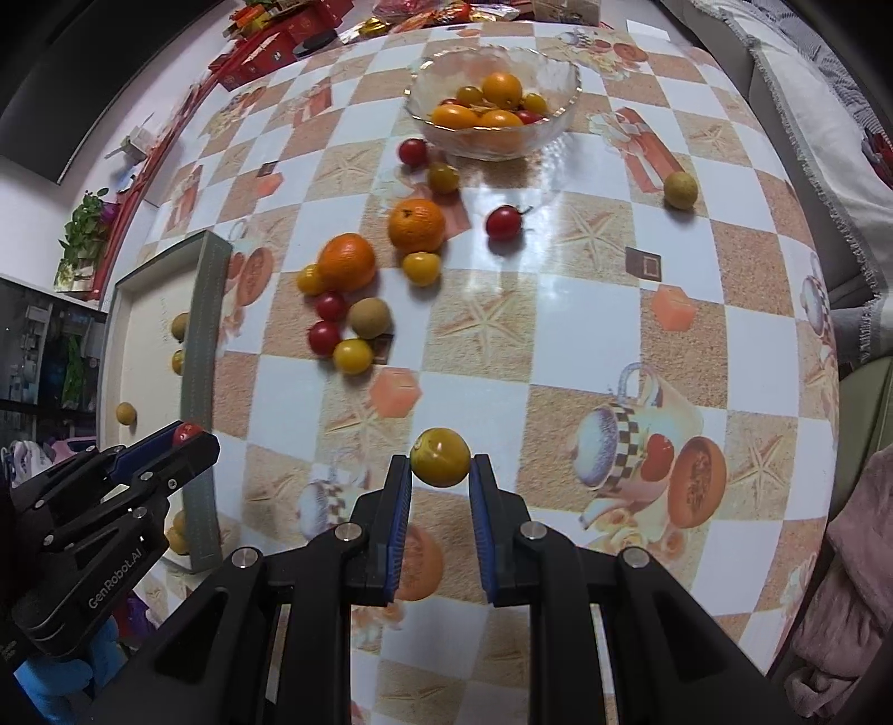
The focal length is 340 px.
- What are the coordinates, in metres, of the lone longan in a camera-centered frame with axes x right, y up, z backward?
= (0.156, 0.123, -0.154)
